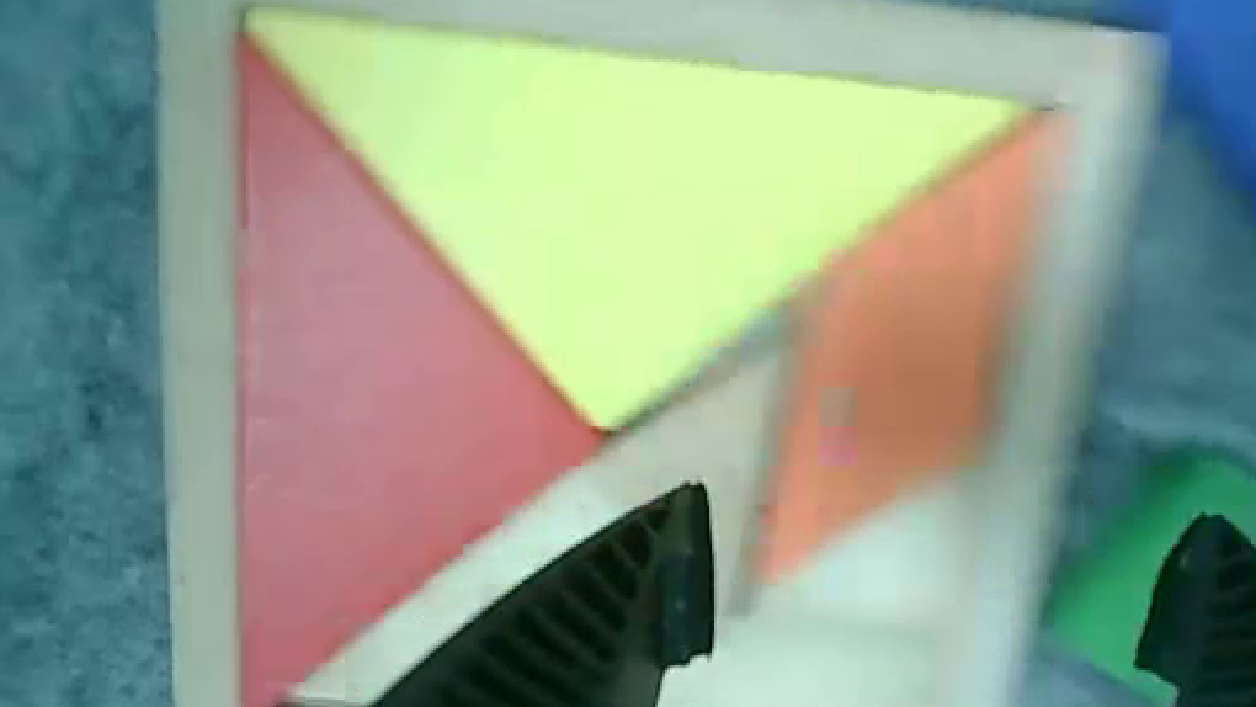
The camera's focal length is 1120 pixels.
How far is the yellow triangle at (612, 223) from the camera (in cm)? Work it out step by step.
True size ≈ 5.2 cm
Edge pixels: (587, 417), (634, 58)
Apparent size = √((634 − 587)² + (417 − 58)²) = 362 px
Distance from the camera = focal length × true size ÷ apparent size = 1120 × 5.2 ÷ 362 = 16.1 cm
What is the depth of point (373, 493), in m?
0.166
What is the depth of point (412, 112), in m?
0.154
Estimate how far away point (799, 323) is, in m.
0.161
